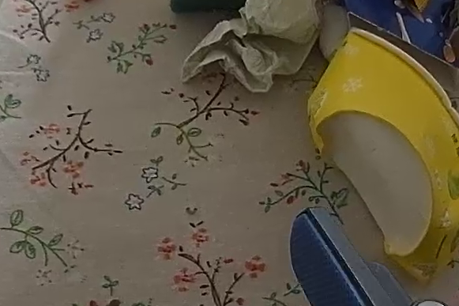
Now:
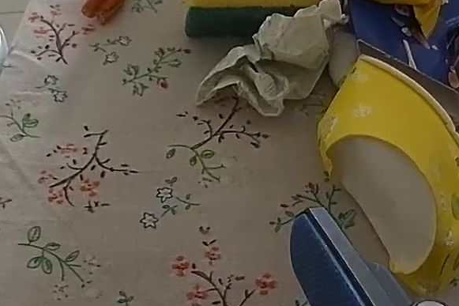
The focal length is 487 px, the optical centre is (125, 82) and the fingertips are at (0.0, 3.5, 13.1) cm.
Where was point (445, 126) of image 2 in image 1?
[440, 102]
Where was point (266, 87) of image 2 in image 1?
[254, 62]
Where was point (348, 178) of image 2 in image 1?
[340, 155]
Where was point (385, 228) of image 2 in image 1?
[378, 207]
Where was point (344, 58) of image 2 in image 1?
[334, 31]
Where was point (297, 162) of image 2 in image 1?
[287, 139]
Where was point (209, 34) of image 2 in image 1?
[195, 9]
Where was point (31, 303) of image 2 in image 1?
[13, 288]
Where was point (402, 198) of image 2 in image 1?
[396, 176]
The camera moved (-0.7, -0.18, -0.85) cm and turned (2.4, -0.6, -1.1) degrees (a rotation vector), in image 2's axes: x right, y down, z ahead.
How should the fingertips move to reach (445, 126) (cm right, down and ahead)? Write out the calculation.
In image 1: (440, 102)
Lens distortion: too large to triangulate
Depth: about 21.3 cm
Right of the camera: about 16.6 cm
Down from the camera: about 2.3 cm
Offset = (right, down, depth) - fingertips = (16.6, 2.3, 21.3) - (0.0, 3.5, 13.1) = (16.6, -1.2, 8.2) cm
Would the fingertips close on that exact spot? no
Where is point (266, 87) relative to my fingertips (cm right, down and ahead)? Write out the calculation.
In image 1: (254, 62)
Lens distortion: small
With the camera's turn undone = (254, 62) rotated by (-2.4, 0.6, 1.1) degrees = (260, 85)
Disparity in x = 260 - 266 = -6 px, too small to triangulate
Depth: about 27.5 cm
Right of the camera: about 8.2 cm
Down from the camera: about 0.3 cm
Offset = (right, down, depth) - fingertips = (8.2, 0.3, 27.5) - (0.0, 3.5, 13.1) = (8.2, -3.2, 14.4) cm
Would the fingertips close on that exact spot? no
